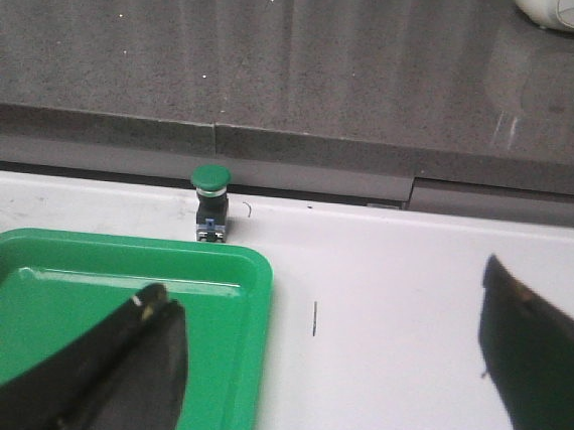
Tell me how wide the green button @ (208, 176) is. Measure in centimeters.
Around 3.6 centimeters, I'd say.

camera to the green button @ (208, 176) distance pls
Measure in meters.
0.481 meters.

